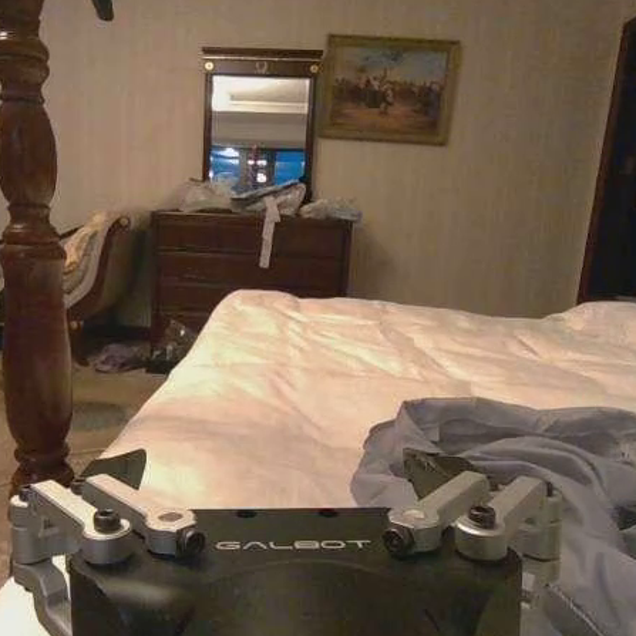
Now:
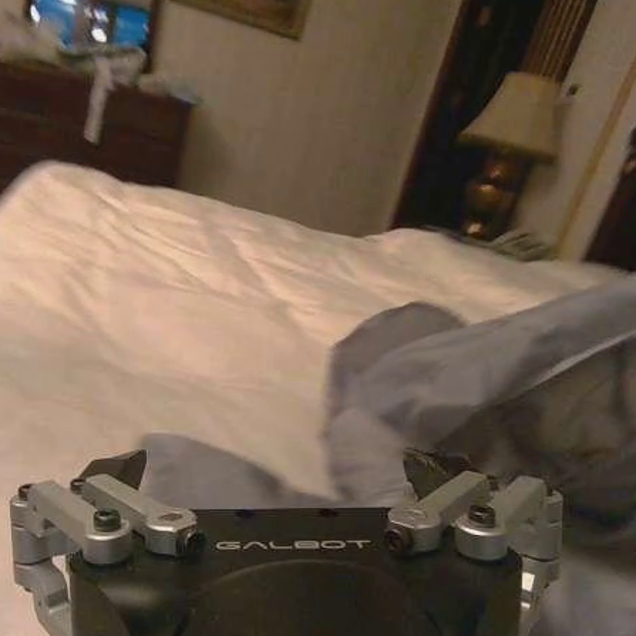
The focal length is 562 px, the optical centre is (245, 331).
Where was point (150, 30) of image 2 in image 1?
[307, 166]
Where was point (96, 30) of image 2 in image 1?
[259, 175]
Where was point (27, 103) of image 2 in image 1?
[210, 245]
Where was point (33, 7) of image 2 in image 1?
[210, 170]
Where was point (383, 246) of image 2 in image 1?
[567, 323]
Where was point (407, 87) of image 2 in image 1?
[570, 164]
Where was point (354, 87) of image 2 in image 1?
[512, 175]
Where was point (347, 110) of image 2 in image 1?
[508, 198]
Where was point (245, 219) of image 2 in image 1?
[417, 315]
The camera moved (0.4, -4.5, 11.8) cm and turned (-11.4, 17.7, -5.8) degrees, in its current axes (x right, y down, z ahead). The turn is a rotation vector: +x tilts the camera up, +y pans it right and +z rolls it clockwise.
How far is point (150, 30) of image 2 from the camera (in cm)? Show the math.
Match in image 1: (307, 166)
Lens distortion: small
Corrected for the turn = (307, 166) rotated by (11.4, -17.7, 5.8) degrees = (153, 31)
Disparity in x = 153 - 150 = 3 px, too small to triangulate
Estimated depth: about 321.9 cm
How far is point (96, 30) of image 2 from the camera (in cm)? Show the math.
Match in image 1: (259, 175)
Lens distortion: small
Corrected for the turn = (259, 175) rotated by (11.4, -17.7, 5.8) degrees = (99, 29)
Disparity in x = 99 - 96 = 3 px, too small to triangulate
Estimated depth: about 316.0 cm
